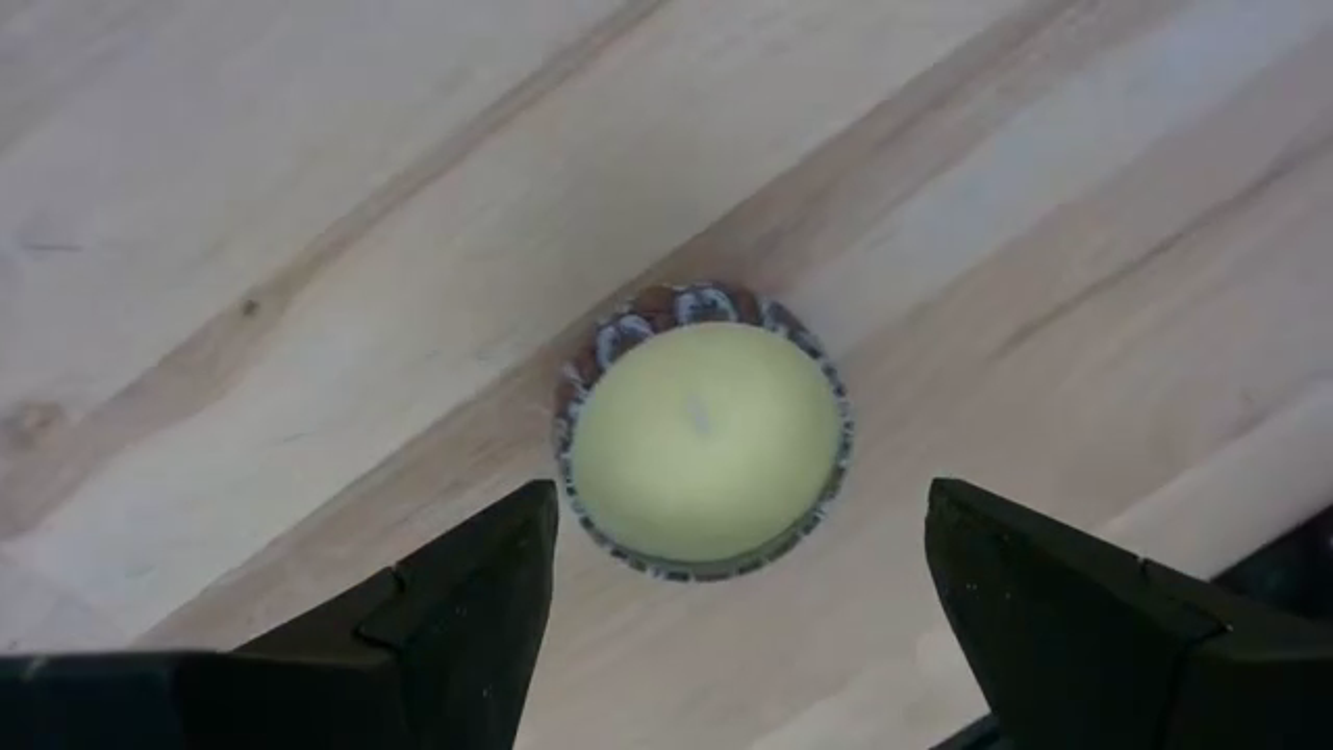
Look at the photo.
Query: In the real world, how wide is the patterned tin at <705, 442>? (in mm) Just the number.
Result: 62
